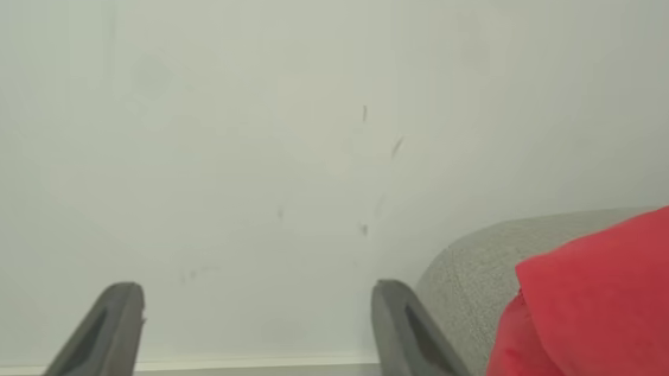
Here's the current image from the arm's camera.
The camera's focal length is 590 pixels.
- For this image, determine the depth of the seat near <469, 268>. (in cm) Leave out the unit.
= 44.7
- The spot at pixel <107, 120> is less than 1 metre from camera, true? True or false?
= true
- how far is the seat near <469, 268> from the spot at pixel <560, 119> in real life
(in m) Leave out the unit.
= 0.219
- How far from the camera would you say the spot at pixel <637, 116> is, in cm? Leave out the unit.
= 59.1
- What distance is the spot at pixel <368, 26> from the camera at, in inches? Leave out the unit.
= 21.7
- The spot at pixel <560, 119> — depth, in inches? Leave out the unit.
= 23.2
